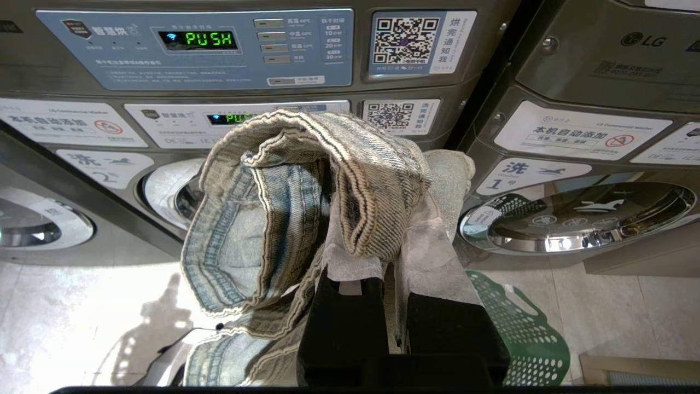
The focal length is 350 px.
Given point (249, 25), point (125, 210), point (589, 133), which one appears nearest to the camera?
point (249, 25)

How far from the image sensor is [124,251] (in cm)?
114.9

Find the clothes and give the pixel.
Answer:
(306, 185)

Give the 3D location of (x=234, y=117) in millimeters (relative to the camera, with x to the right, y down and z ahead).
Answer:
(-153, -103, 468)

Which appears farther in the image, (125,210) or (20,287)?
(20,287)

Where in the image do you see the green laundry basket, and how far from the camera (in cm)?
[524, 333], 112.1 cm

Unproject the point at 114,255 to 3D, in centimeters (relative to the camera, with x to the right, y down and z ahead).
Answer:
(-79.1, 19.8, 118.1)

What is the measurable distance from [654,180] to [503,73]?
0.395 meters

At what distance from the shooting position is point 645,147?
508 millimetres

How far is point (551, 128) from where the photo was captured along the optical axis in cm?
48.4

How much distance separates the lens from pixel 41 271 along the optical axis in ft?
4.322

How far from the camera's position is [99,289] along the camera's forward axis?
129.4cm

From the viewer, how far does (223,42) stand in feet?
1.135

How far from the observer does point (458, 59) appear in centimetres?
39.4

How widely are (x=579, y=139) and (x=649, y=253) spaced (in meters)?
0.872

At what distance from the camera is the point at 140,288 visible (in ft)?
4.250

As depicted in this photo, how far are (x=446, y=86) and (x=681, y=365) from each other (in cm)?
103.8

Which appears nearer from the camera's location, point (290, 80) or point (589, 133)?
point (290, 80)

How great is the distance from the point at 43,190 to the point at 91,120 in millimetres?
382
